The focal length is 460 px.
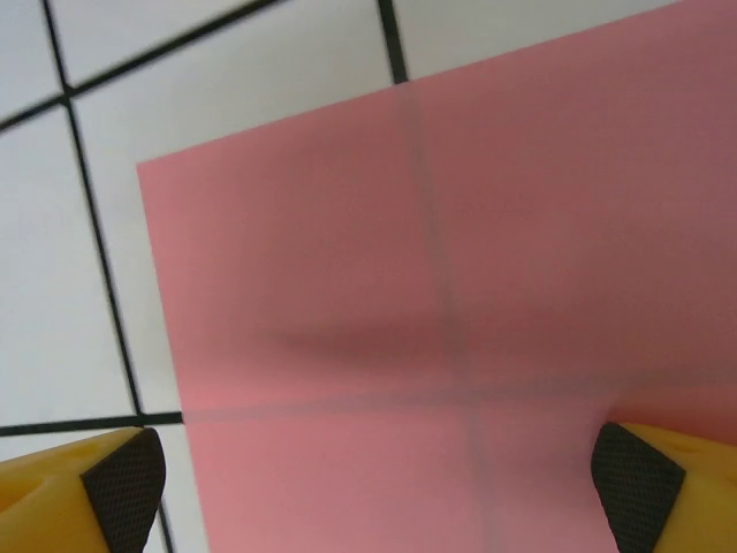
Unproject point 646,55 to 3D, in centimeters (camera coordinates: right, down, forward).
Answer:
(5.1, -4.2, 8.3)

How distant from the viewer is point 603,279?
9.0 centimetres

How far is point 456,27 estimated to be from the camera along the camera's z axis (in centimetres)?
9.4

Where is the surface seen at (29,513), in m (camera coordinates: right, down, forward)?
(-0.046, 0.032, 0.062)

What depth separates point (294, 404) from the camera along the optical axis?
0.118 m

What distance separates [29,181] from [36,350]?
2.21 inches

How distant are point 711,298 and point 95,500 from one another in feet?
0.372

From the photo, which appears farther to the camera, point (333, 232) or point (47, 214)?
point (47, 214)

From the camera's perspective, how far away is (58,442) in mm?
154

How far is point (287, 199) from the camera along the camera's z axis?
112 millimetres

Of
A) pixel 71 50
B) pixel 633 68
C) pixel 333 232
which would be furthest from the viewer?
pixel 71 50

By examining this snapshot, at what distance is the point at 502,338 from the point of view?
0.098 m

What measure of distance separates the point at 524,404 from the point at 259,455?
72mm

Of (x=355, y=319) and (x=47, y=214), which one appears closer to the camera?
(x=355, y=319)

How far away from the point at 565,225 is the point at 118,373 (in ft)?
0.436

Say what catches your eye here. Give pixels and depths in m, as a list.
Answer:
- sheet (461,288): 0.100 m

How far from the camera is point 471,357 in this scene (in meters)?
0.101

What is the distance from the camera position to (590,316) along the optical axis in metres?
0.091
